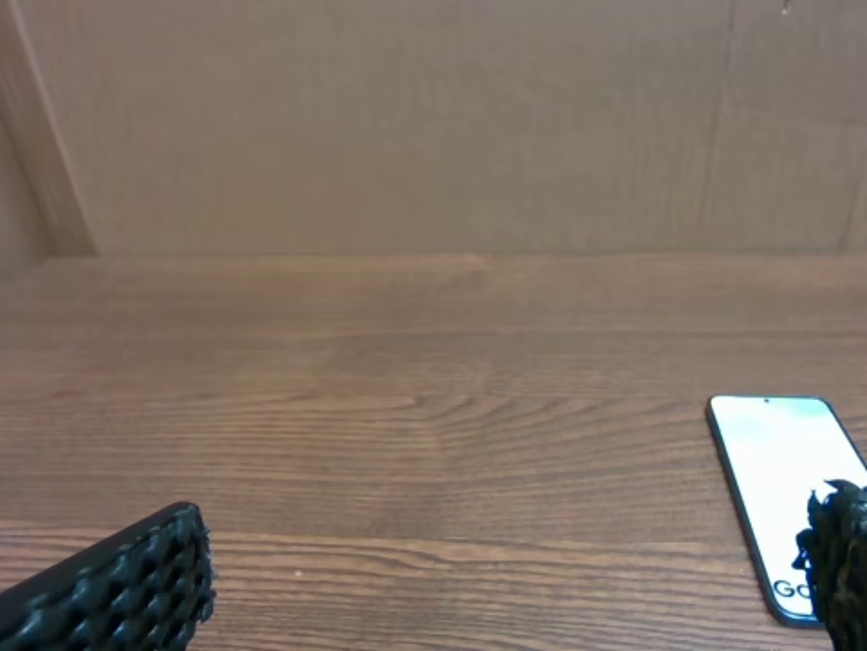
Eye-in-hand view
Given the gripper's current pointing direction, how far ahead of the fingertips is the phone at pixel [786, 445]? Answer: 8.1 inches
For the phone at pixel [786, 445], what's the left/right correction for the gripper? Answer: 6.7 inches right
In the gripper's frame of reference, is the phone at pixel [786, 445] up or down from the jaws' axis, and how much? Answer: 5.5 inches down
